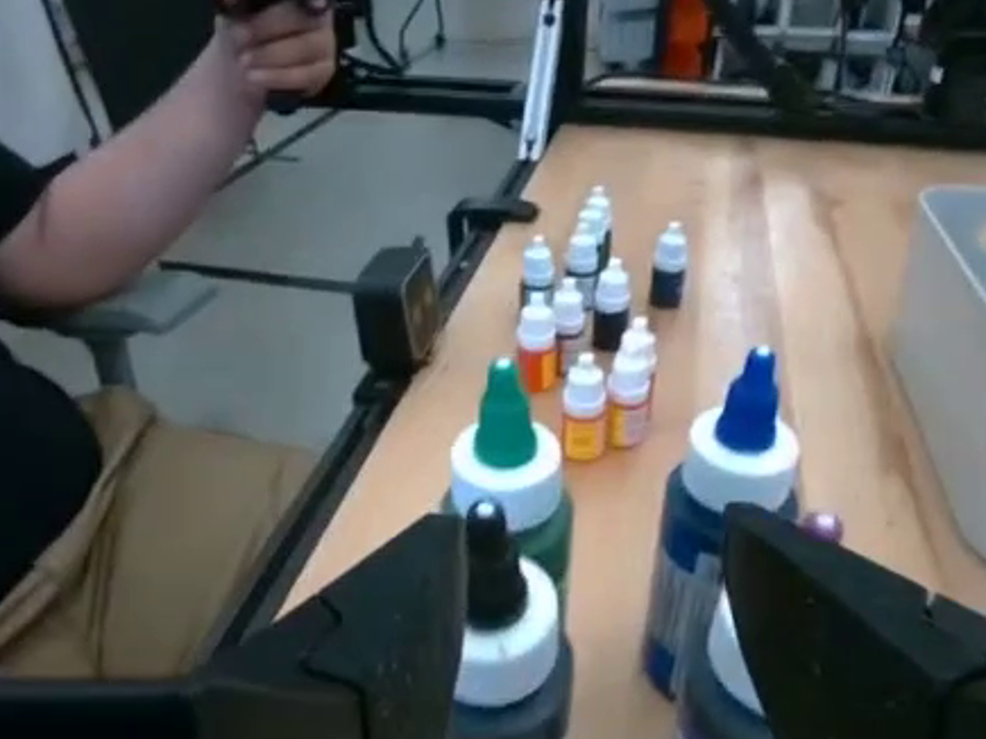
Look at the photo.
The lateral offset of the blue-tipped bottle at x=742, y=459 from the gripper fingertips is 4.1 cm to the right.
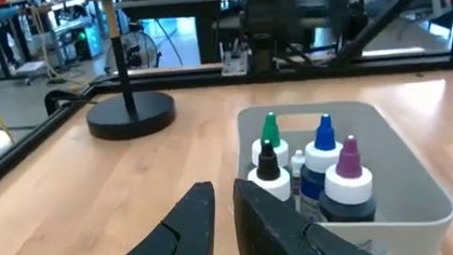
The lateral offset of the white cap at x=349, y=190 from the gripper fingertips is 9.1 cm to the right.
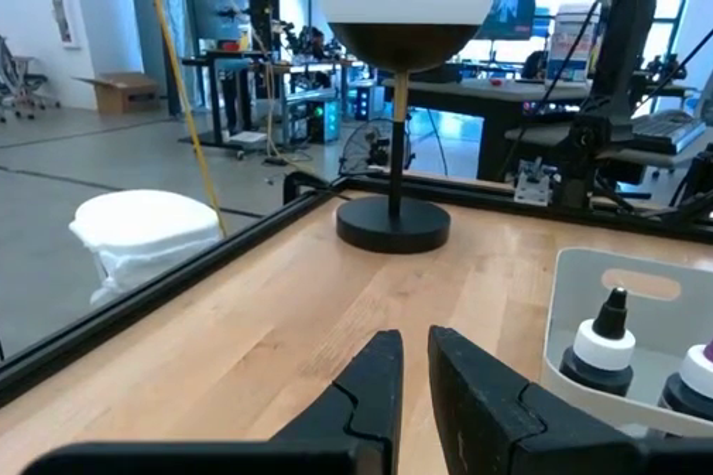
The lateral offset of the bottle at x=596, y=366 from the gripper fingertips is 10.6 cm to the right.
